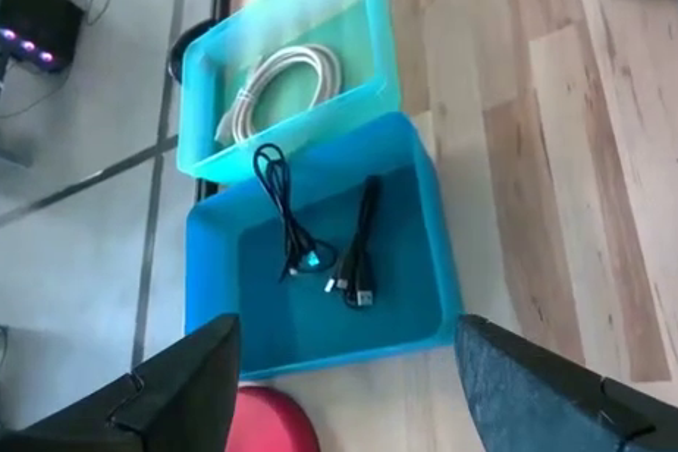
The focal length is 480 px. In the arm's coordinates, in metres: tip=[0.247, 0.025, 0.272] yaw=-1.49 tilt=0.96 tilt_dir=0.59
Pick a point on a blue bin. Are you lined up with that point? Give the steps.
Blue bin: pixel (305, 333)
Spot straight below the gripper: (560, 438)
Error right in the image ~ -0.199 m
Error up in the image ~ 0.105 m
Image right, in the arm's axes = (cos(yaw), sin(yaw)) = (cos(-1.49), sin(-1.49)) = (0.081, -0.997)
Image up, in the arm's axes = (-sin(yaw), cos(yaw)) = (0.997, 0.081)
Move = error right * image right + error up * image up = -0.199 * (0.081, -0.997) + 0.105 * (0.997, 0.081) = (0.089, 0.207) m
Goal = tip + move = (0.247, 0.025) + (0.089, 0.207) = (0.336, 0.232) m
Length of the move = sqrt(0.089**2 + 0.207**2) = 0.225 m
Lined up (within 0.02 m)? 0.225 >= 0.02, so no
